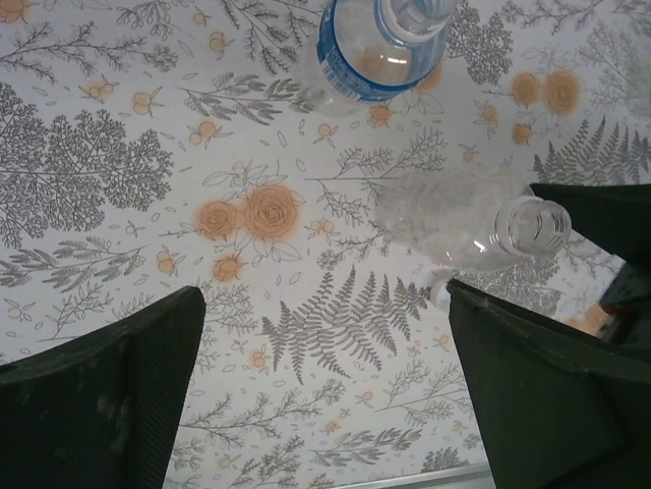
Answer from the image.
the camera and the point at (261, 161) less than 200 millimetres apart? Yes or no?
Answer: no
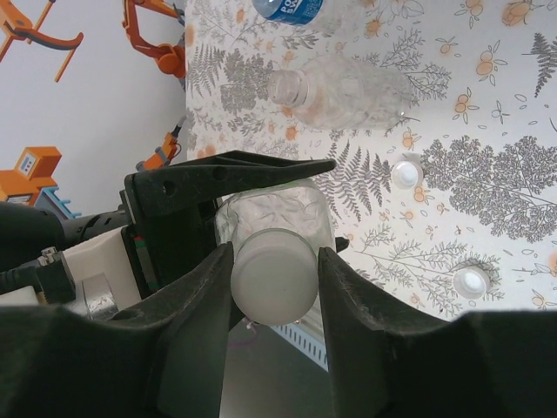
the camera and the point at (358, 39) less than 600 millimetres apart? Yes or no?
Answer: yes
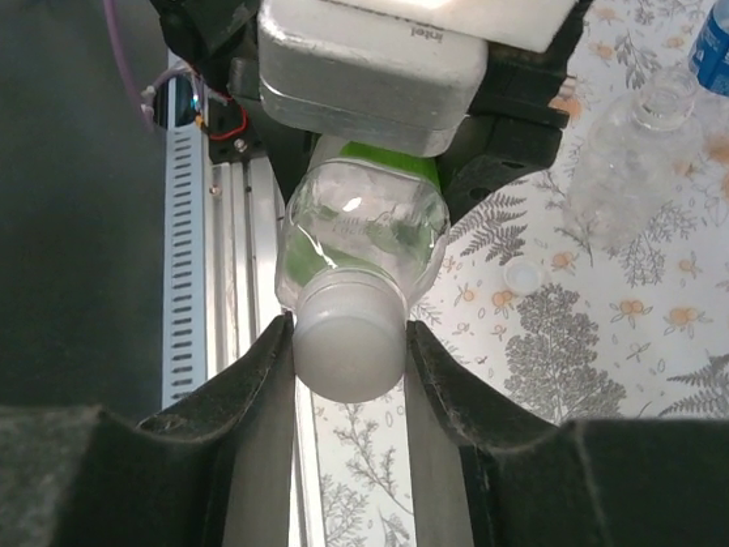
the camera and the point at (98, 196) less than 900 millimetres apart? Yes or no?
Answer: yes
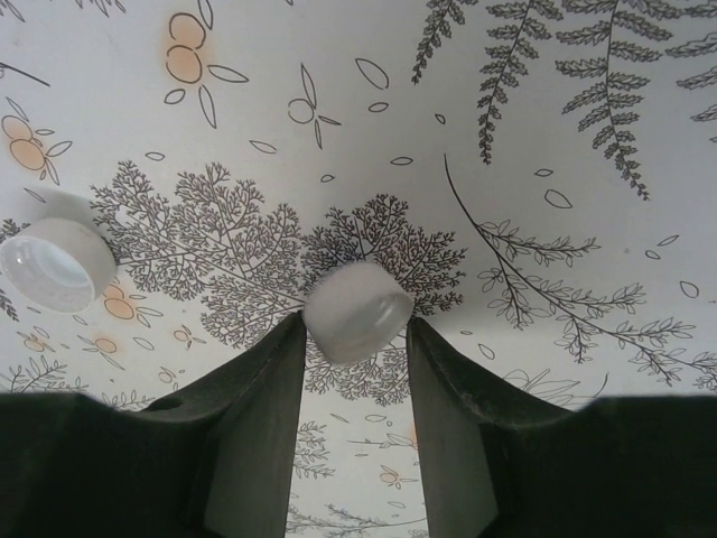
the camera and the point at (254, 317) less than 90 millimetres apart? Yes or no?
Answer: no
